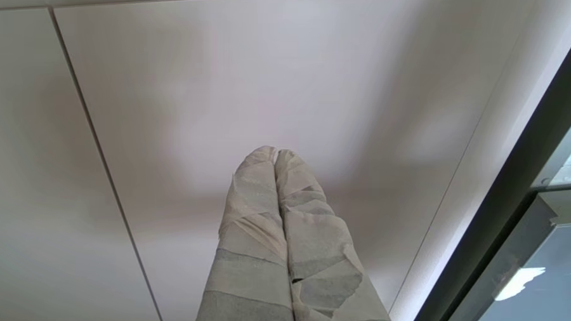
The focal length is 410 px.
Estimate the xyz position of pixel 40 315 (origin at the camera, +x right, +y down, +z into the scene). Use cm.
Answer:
(-45.2, 28.6, 71.0)

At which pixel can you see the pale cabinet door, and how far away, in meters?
(276, 78), 0.446 meters

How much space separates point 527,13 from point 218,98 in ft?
1.04

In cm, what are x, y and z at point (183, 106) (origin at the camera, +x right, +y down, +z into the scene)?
(-11.2, -5.8, 44.8)

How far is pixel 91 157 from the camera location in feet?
1.55

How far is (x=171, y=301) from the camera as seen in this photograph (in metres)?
0.74

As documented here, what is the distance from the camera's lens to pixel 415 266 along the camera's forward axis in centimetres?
77.3

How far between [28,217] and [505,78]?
611 mm

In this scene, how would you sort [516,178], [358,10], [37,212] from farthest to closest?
1. [516,178]
2. [37,212]
3. [358,10]

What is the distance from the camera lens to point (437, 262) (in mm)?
770

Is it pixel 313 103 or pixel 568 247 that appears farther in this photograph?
pixel 568 247

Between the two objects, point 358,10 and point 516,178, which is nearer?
point 358,10

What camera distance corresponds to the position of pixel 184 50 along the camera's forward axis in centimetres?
40.3

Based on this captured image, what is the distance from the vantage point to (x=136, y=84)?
41.8 centimetres

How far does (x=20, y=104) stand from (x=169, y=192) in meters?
0.20

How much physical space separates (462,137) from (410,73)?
0.14 metres

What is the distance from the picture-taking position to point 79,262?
0.61m

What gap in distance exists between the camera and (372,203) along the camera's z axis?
62.3 cm
